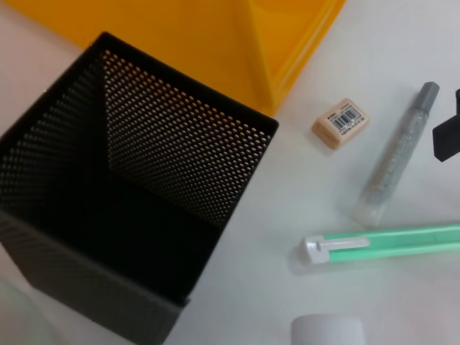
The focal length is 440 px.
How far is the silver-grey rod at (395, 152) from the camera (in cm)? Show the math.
Actual span ≈ 1.6 cm
Endpoints: (387, 148), (410, 159)
Apparent span = √((410 - 387)² + (159 - 148)²) = 25 px
Distance from the camera = focal length · actual span / apparent span = 440 · 1.6 / 25 = 28.2 cm
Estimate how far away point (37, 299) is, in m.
0.215
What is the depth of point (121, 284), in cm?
12.8
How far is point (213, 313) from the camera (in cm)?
22.7
